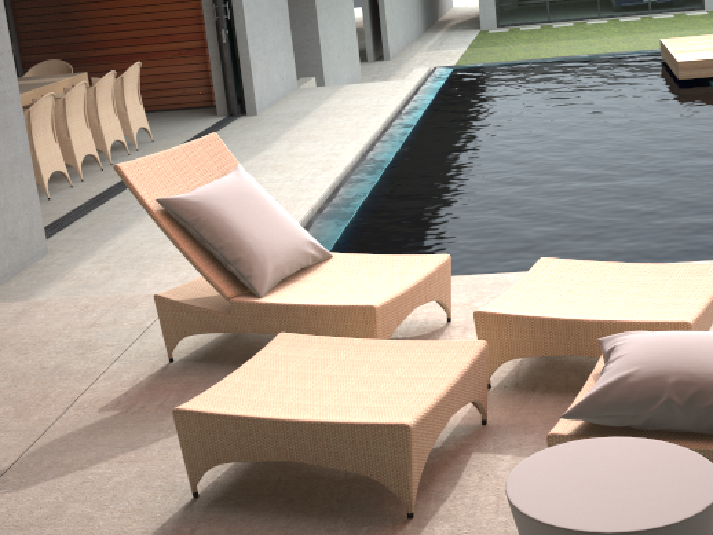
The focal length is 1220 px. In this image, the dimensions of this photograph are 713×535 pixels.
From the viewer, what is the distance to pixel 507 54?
23.9 meters

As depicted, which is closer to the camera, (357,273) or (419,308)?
(357,273)

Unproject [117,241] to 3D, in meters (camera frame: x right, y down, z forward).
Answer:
(-1.67, -0.18, 8.63)

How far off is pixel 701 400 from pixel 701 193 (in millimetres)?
5375

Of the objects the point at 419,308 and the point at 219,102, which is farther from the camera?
the point at 219,102

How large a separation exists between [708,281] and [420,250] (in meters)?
3.29

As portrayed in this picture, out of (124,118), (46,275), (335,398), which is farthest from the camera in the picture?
(124,118)

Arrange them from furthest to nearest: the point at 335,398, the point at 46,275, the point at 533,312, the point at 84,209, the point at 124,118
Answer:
1. the point at 124,118
2. the point at 84,209
3. the point at 46,275
4. the point at 533,312
5. the point at 335,398

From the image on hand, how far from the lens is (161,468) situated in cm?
401

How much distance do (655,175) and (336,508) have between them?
594 cm

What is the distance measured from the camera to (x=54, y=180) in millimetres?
11153

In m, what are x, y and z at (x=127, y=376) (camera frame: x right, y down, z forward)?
(-0.91, 0.43, 4.92)

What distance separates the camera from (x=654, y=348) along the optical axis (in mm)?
3281

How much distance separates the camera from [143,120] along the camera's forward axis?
12676mm

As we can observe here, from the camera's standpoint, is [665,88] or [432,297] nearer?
[432,297]

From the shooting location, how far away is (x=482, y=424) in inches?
159

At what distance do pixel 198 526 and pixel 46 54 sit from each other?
1667 cm

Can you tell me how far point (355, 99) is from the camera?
14666 mm

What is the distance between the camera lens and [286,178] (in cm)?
1026

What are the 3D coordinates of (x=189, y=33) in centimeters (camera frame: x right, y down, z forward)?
(-254, -357, 1868)

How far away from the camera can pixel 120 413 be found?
4532 millimetres

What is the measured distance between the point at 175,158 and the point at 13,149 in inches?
129

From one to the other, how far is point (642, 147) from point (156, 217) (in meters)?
6.05
